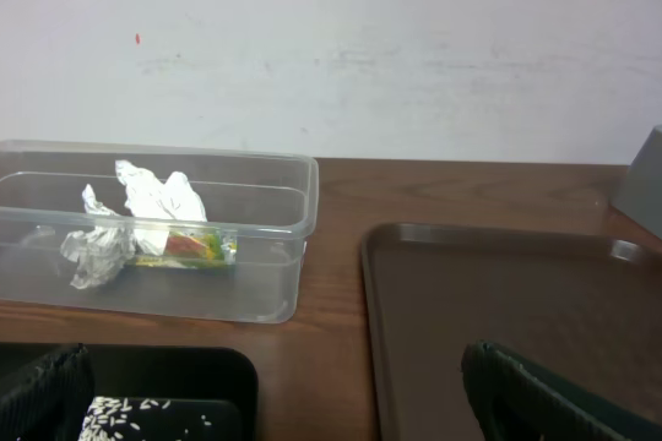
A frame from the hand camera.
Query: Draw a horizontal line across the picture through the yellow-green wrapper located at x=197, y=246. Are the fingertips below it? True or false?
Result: true
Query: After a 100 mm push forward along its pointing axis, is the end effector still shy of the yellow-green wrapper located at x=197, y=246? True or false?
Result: true
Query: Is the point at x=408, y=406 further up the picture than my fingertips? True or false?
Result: false
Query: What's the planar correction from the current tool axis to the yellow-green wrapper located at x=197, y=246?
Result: left by 55 mm; down by 68 mm
